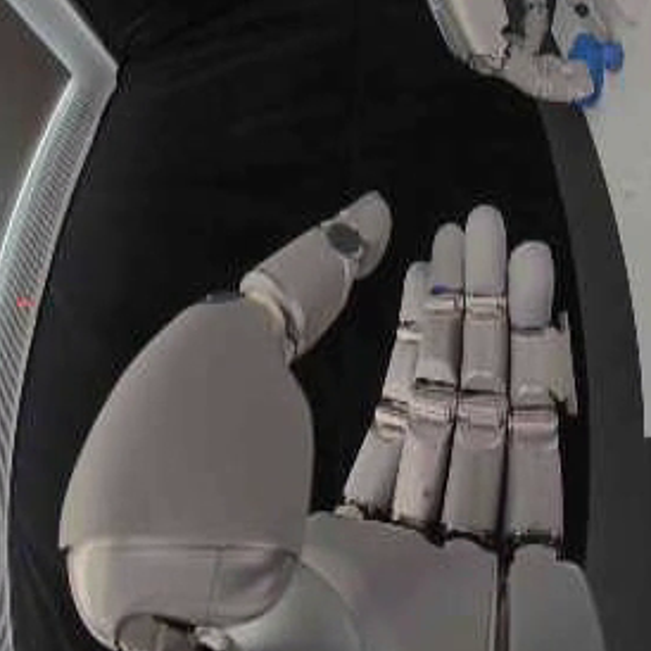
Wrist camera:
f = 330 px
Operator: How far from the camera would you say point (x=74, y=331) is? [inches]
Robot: 36.5 inches
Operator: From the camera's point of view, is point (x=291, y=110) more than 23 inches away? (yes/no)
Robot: yes
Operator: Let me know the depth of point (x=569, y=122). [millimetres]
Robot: 292 millimetres
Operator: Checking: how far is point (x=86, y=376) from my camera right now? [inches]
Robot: 33.7 inches
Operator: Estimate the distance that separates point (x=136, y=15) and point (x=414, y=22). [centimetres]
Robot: 145.4 centimetres
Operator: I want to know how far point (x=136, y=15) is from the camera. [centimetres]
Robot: 125.3 centimetres
